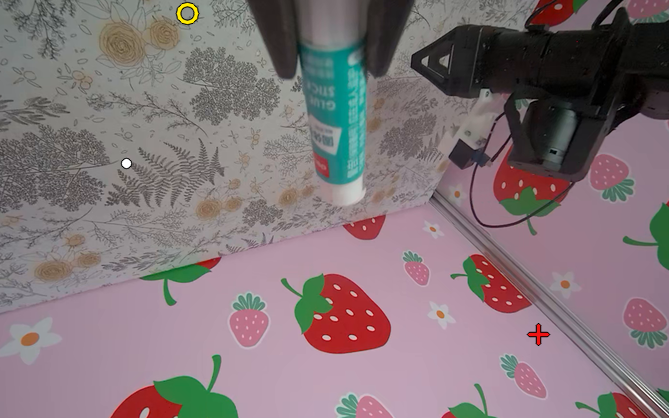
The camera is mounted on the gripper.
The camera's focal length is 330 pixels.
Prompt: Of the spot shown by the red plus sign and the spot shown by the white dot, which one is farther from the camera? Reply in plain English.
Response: The spot shown by the red plus sign lies farther out.

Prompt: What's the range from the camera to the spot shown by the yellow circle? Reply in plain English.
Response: I'd estimate 34.6cm.

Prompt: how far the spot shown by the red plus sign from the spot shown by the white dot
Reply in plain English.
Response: I get 82.6cm.

